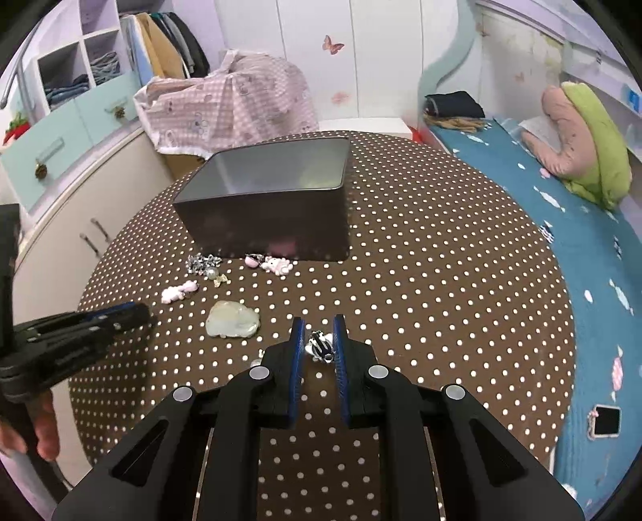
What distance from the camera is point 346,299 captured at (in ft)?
0.591

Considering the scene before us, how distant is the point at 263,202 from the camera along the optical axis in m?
0.168

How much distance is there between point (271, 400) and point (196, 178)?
0.688 feet

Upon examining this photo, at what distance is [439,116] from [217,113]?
109.8 cm

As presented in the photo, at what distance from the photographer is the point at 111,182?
24.82 inches

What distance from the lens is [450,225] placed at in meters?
0.214

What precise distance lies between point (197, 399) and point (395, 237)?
0.648 feet

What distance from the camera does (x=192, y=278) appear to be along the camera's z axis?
216 millimetres

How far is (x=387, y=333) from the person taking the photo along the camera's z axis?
0.521ft

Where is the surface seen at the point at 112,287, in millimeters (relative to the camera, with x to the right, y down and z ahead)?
(-251, 26, 227)

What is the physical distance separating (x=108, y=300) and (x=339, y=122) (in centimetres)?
148.4

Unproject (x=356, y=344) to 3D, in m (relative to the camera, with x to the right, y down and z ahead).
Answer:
(0.015, 0.030, 0.091)

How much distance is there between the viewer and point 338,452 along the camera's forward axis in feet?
0.371

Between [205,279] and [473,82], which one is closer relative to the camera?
[205,279]

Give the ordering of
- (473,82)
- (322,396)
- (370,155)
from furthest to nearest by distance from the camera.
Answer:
(473,82), (370,155), (322,396)

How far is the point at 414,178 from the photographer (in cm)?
27.2

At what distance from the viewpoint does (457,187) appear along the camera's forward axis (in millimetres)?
252

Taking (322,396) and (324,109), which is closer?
(322,396)

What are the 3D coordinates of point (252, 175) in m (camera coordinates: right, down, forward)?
(-0.050, -0.071, 0.181)

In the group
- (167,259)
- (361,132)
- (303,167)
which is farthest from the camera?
(361,132)

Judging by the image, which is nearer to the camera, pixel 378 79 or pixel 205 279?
pixel 205 279

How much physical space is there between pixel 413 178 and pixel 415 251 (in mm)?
121

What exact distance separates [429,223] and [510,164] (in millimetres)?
1073
